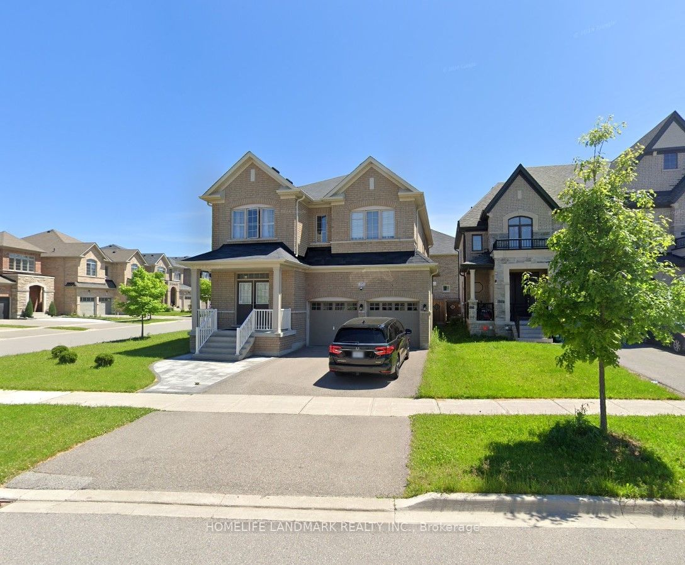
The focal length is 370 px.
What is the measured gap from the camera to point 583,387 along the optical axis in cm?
954

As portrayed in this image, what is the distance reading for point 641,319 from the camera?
550 centimetres

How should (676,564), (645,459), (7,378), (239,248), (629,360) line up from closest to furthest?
(676,564), (645,459), (7,378), (629,360), (239,248)

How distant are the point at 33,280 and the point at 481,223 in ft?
155

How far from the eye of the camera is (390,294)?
17172mm

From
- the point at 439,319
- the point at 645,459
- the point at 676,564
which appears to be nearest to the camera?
the point at 676,564

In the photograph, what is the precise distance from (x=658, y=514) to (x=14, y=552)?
7.01m

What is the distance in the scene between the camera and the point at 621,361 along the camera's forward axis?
12938mm

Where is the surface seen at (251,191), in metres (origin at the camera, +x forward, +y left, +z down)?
(18.69, 4.62, -4.62)

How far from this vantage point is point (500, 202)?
73.5ft

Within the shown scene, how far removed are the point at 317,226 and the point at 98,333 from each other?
20.4 metres

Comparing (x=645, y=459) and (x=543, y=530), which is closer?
(x=543, y=530)

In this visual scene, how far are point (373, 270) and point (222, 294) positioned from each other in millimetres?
7500

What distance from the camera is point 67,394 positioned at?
9578 millimetres

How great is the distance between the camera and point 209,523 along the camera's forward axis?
419cm

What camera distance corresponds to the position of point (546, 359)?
41.3 ft

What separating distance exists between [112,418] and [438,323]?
25228mm

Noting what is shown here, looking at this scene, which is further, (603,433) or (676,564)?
(603,433)

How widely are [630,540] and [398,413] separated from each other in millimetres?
4557

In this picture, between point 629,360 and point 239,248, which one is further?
point 239,248

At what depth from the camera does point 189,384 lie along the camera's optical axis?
35.3ft

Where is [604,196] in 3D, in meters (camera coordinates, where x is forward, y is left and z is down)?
(5.97, -4.25, -1.39)

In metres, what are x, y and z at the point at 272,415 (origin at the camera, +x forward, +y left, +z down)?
(7.90, 1.49, 2.86)
